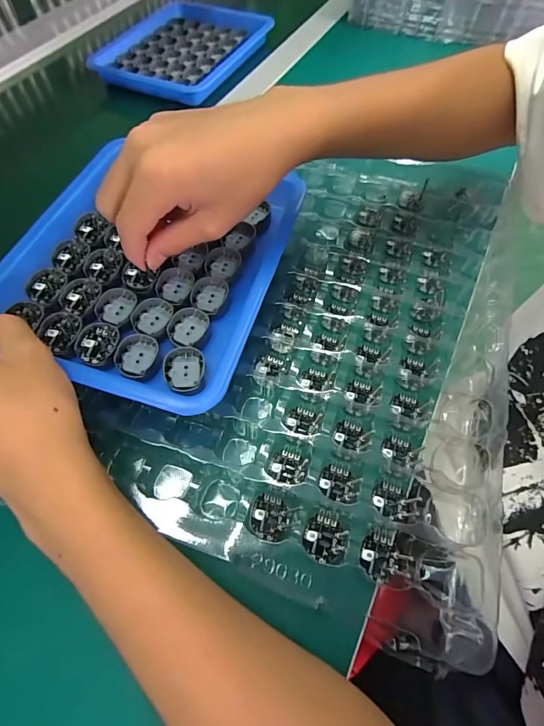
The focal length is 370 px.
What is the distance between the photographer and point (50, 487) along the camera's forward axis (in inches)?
6.35

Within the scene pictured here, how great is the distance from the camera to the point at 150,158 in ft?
0.62

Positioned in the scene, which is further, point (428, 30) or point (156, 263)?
point (428, 30)

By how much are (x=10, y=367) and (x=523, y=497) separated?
1.146ft

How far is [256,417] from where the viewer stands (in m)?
0.25

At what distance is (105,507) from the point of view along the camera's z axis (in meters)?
0.17

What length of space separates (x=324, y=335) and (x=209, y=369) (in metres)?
0.10

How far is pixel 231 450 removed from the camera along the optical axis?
0.24 metres

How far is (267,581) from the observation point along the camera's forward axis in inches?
7.54

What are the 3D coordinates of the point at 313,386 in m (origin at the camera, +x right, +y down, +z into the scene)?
(0.029, 0.016, 0.264)

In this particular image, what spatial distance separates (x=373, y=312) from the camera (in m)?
0.29

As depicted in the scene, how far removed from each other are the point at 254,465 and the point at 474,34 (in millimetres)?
637

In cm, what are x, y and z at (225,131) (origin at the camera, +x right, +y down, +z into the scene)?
(-2.4, -12.2, 19.7)

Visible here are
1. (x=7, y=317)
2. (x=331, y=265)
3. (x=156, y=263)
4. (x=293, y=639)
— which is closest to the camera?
(x=293, y=639)

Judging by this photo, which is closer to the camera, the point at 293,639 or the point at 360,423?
the point at 293,639

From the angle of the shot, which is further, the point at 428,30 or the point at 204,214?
the point at 428,30

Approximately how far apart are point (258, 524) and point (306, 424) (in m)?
0.07

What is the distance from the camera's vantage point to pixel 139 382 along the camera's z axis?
0.23 metres

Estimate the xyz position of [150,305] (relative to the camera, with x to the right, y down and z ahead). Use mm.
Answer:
(-83, -39, 255)

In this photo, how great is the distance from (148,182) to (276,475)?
18.0cm

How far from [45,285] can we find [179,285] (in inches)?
3.53

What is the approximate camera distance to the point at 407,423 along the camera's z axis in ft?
0.82

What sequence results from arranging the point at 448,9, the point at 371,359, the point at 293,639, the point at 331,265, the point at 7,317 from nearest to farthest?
the point at 293,639, the point at 7,317, the point at 371,359, the point at 331,265, the point at 448,9
